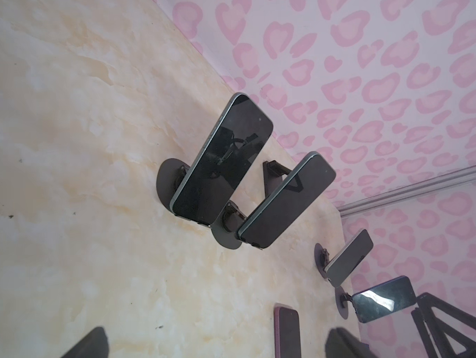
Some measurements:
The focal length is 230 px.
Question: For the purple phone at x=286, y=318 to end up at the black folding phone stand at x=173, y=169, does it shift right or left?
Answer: Left

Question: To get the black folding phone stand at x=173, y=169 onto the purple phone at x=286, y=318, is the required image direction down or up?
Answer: Down

